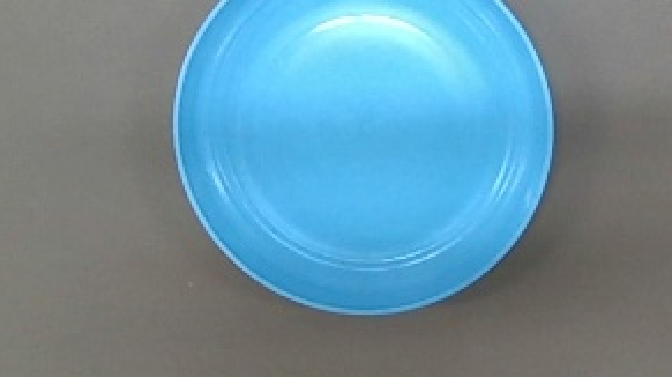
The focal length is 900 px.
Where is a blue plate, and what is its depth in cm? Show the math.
Position in the image: (366, 130)
Edge pixels: (174, 127), (553, 127)
Size in the image = 553 - 174 = 379 px
Real size ≈ 19.8 cm
Depth = focal length × real size / size in the image = 900 × 19.8 / 379 = 47.0 cm
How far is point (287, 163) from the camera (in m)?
0.488
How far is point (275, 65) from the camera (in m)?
0.479
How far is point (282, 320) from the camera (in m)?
0.511
